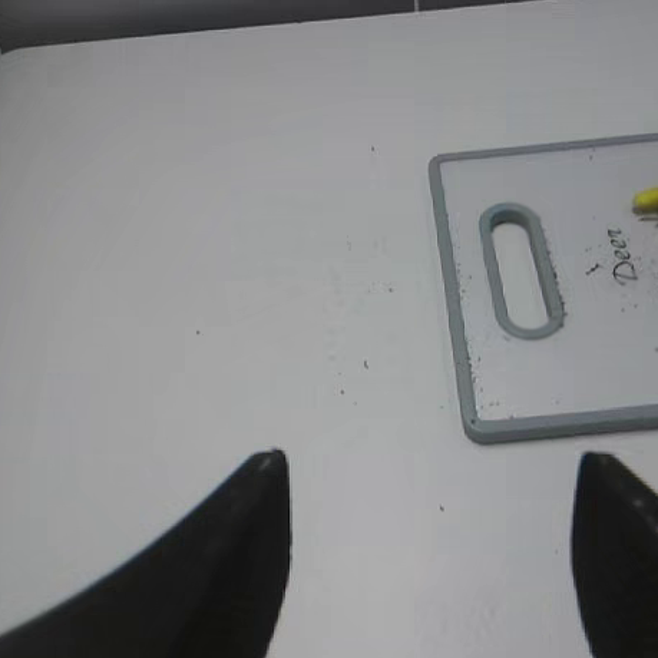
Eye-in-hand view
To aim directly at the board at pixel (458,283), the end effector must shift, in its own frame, down.
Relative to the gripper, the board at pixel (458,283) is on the right.
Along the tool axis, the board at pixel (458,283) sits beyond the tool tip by 12.4 in.
